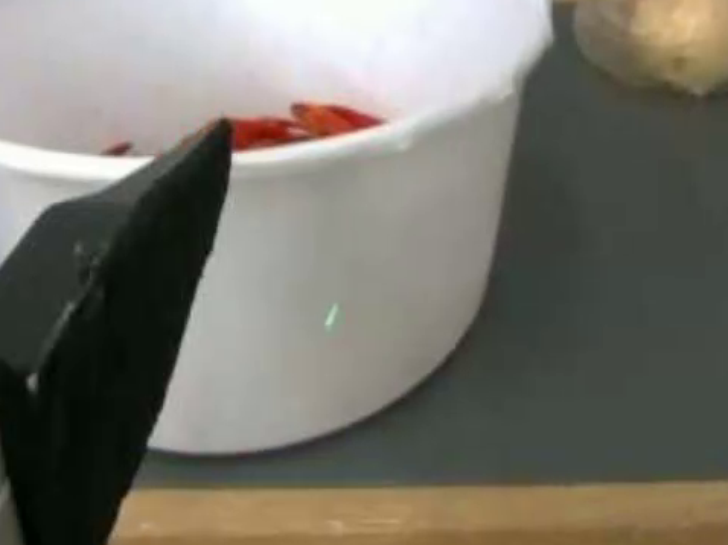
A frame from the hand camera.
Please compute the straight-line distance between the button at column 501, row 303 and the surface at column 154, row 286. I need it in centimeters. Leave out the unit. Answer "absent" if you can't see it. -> absent
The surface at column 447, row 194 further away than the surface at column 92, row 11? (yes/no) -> No
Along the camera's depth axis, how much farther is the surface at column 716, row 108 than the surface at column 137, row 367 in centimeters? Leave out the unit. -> 31.4
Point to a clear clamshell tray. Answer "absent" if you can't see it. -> absent
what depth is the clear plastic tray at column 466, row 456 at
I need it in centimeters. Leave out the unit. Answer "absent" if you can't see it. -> absent
